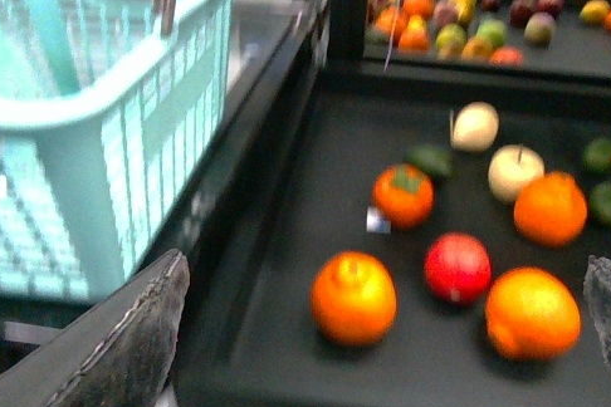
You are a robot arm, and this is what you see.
| gripper advance to level with the teal basket at column 78, row 109 | 166 mm |
| lateral correction for the teal basket at column 78, row 109 | left |
